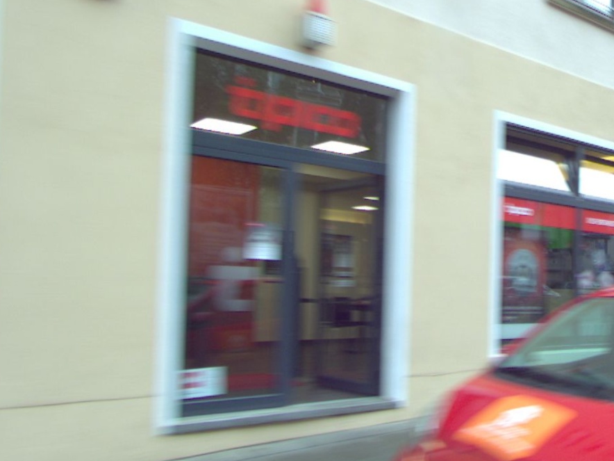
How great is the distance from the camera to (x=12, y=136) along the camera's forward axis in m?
4.78

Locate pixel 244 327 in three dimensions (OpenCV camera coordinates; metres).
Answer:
(-0.87, 1.38, 10.45)

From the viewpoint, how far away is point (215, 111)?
29.5 feet

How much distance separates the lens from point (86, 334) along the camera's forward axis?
4.92 m

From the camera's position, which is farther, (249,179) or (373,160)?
(249,179)

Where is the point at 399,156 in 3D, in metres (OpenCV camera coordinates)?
(0.88, -0.67, 6.48)

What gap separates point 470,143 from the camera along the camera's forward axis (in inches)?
269

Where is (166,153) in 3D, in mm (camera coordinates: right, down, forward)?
(-986, -533, 5275)

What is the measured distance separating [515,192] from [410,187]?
1484 mm

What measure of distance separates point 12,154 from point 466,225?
4009mm

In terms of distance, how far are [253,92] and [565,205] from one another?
394 cm

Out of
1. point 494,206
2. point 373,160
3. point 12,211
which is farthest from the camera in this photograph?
point 494,206

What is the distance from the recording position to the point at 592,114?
7889 mm

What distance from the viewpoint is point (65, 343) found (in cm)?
486

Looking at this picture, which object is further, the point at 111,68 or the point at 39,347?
the point at 111,68

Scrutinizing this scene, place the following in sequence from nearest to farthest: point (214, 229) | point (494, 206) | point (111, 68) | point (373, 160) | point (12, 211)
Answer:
point (12, 211)
point (111, 68)
point (373, 160)
point (494, 206)
point (214, 229)

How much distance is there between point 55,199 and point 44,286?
56 centimetres

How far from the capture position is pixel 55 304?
191 inches

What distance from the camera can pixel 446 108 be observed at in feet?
22.0

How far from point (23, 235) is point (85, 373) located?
37.7 inches

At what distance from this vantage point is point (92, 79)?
199 inches

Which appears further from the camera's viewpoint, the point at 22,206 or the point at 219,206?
the point at 219,206

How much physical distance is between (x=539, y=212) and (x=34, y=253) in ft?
16.6
